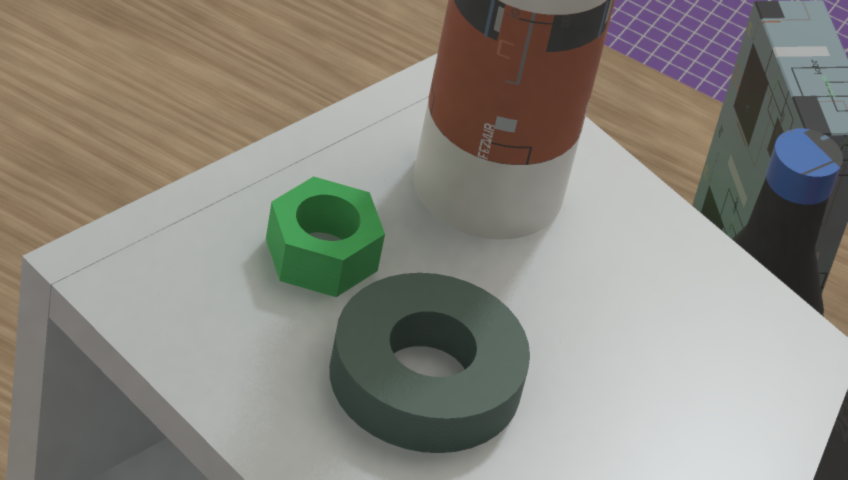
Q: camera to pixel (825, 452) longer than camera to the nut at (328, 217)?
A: no
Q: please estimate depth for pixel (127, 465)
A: From the viewpoint of this photo, pixel (127, 465) is 1.173m away.
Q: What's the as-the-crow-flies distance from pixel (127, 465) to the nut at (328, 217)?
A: Measured point to point, pixel (127, 465) and the nut at (328, 217) are 0.155m apart.
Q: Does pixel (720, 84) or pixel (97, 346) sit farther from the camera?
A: Between pixel (97, 346) and pixel (720, 84), the one that lies farther from the camera is pixel (720, 84).
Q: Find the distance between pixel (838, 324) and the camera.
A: Relative to the camera, pixel (838, 324) sits at a depth of 1.505m.
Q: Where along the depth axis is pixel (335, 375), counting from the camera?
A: Relative to the camera, pixel (335, 375) sits at a depth of 1.035m.
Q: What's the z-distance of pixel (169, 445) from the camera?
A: As far as I can tell, pixel (169, 445) is 1.184m from the camera.
